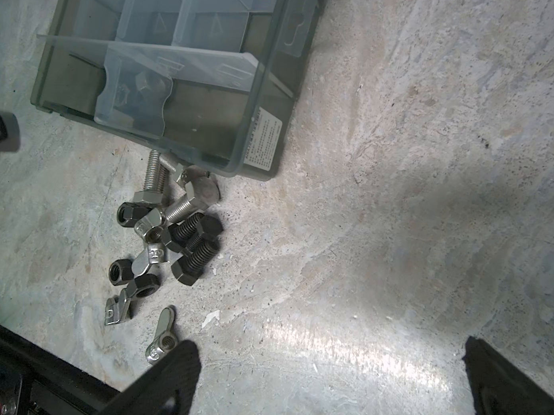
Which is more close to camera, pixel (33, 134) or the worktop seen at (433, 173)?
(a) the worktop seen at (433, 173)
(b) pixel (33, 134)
(a)
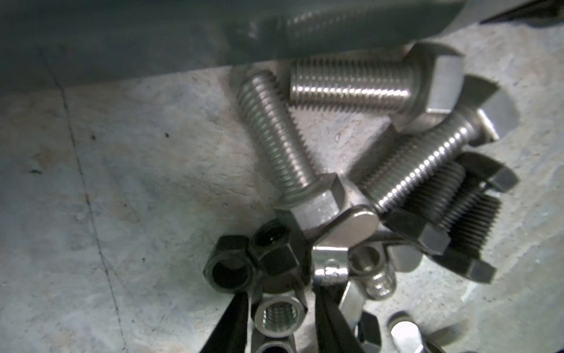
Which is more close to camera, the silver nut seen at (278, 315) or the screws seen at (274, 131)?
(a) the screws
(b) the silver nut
(a)
